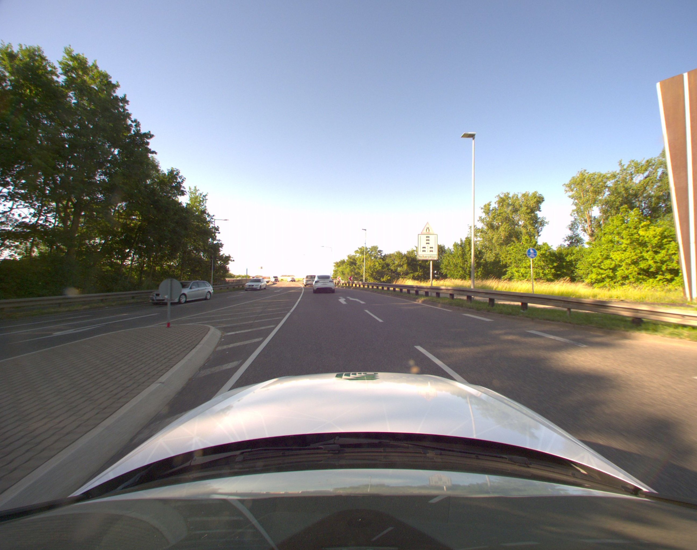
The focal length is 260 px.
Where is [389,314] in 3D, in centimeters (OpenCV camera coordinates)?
(137, 155, 997)

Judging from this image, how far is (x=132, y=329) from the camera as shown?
22.9 ft

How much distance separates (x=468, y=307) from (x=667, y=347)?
207 inches

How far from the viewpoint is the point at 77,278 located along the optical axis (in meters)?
16.0

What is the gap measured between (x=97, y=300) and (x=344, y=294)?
53.9ft

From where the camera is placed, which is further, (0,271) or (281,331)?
(0,271)

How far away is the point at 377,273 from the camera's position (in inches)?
1925

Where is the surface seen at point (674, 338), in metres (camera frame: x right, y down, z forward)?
(6.39, 1.28, 5.19)

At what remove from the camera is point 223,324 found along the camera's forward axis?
8455 mm

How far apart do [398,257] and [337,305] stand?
1830 inches

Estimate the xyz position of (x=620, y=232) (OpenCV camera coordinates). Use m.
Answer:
(38.81, -5.92, 37.86)

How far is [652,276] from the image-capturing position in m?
38.6

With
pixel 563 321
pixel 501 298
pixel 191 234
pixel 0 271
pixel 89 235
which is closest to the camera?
pixel 563 321

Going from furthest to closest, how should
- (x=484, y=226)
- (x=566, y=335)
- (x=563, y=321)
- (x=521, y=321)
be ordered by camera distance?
(x=484, y=226)
(x=521, y=321)
(x=563, y=321)
(x=566, y=335)

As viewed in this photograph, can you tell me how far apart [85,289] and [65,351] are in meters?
17.1

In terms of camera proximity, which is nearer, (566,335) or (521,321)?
(566,335)

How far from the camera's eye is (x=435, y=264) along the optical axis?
6765cm

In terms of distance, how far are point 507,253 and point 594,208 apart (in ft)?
67.7

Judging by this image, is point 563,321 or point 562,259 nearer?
point 563,321

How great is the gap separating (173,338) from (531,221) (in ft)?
220

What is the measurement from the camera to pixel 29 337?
681 cm

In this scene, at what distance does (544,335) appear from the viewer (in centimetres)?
609

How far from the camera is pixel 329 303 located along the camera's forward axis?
46.8 ft
